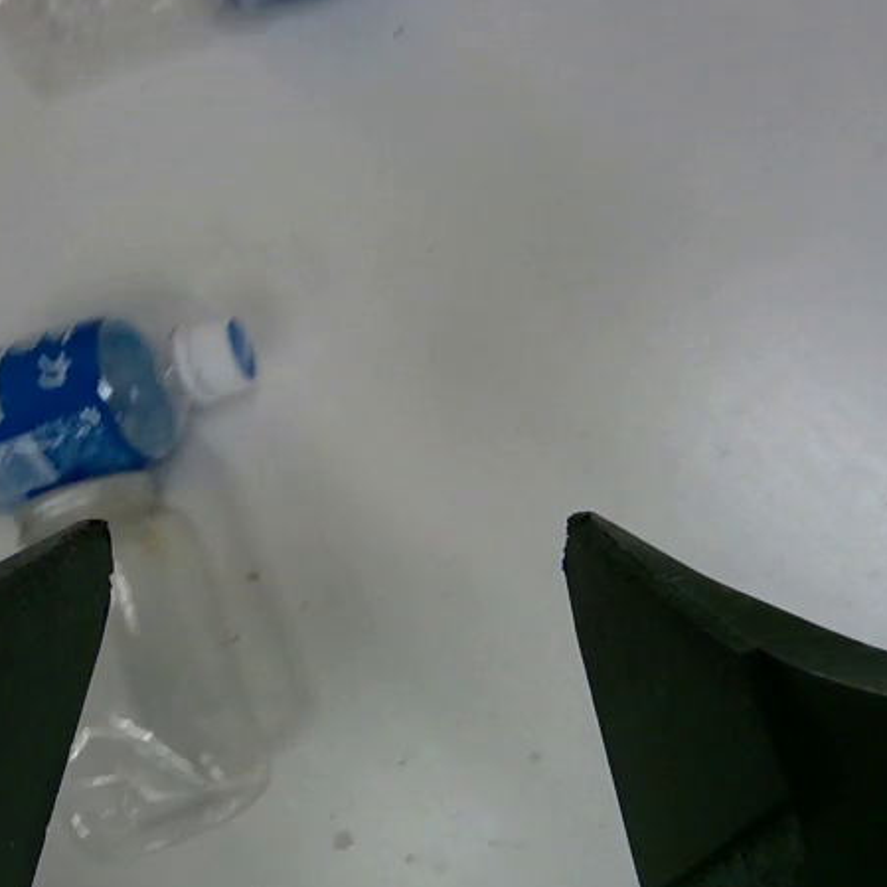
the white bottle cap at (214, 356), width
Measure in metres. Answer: 0.030 m
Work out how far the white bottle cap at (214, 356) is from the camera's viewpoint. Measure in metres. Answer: 0.285 m
